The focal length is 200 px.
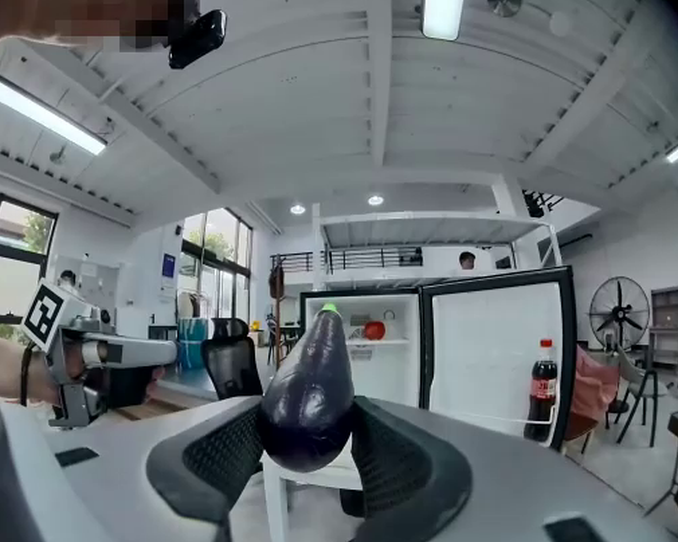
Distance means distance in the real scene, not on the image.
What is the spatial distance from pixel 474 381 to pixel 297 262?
7729 millimetres

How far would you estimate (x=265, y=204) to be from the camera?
610.1 centimetres

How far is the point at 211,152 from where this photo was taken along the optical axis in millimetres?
1810

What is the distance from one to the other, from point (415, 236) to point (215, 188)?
2.38 metres

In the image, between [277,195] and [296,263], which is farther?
[296,263]

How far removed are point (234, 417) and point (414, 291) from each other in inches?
26.18

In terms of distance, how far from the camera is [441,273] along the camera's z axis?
1.43 meters

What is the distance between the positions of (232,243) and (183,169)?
4438 millimetres

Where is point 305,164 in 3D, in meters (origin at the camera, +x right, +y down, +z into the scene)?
(-0.361, -1.254, 2.242)

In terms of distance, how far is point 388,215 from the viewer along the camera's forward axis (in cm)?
143.6

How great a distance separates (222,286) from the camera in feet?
16.75

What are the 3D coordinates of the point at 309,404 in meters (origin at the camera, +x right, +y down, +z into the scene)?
(-0.012, 0.061, 0.080)

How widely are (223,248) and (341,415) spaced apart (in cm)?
627.3

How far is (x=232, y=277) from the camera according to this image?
18.428 ft

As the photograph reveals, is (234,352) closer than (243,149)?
Yes

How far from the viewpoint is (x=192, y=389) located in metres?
1.85

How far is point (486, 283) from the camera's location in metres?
0.49

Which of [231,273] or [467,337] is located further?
[231,273]

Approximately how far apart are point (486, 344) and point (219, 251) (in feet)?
19.81

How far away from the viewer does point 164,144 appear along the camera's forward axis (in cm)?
137.8

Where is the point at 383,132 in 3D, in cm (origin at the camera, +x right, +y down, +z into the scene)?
(42.1, -124.4, 167.6)

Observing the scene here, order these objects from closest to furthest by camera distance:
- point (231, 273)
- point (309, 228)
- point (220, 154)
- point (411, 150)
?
point (220, 154)
point (411, 150)
point (231, 273)
point (309, 228)

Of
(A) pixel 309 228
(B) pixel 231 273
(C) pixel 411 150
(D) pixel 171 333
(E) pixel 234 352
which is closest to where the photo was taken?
(E) pixel 234 352
